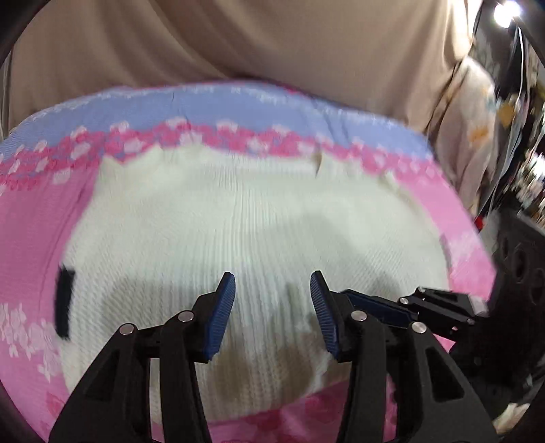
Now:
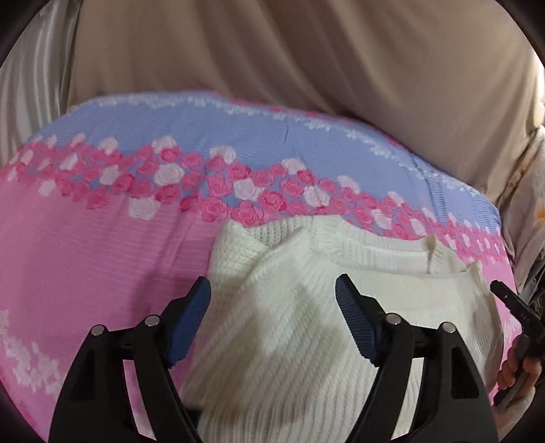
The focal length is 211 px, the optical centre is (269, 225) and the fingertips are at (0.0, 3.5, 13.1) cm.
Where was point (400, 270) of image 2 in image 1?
[273, 179]
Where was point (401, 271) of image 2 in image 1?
[274, 179]
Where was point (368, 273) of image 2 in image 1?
[228, 181]
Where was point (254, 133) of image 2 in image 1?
[146, 106]
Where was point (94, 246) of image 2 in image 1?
[31, 214]
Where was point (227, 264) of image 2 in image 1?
[101, 191]
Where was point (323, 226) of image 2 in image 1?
[185, 154]
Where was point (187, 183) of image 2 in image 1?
[92, 152]
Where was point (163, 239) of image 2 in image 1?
[72, 190]
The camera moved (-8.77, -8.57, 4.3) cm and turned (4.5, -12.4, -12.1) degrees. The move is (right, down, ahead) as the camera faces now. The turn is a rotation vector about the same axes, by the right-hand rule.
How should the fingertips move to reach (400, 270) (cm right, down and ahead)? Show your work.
In image 1: (273, 179)
Lens distortion: too large to triangulate
Estimated depth ≈ 21.8 cm
Right of the camera ≈ 16.1 cm
Down from the camera ≈ 5.6 cm
Offset = (right, down, depth) − fingertips = (16.1, 5.6, 21.8) − (0.0, 3.5, 13.1) = (16.1, 2.1, 8.7) cm
Would closing now pinch that exact spot? no
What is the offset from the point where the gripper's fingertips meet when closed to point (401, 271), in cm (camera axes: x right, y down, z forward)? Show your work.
In image 1: (274, 179)
Lens distortion: too large to triangulate
Estimated depth ≈ 21.8 cm
Right of the camera ≈ 16.2 cm
Down from the camera ≈ 5.7 cm
Offset = (right, down, depth) − fingertips = (16.2, 5.7, 21.8) − (0.0, 3.5, 13.1) = (16.2, 2.2, 8.7) cm
Would closing now pinch that exact spot? no
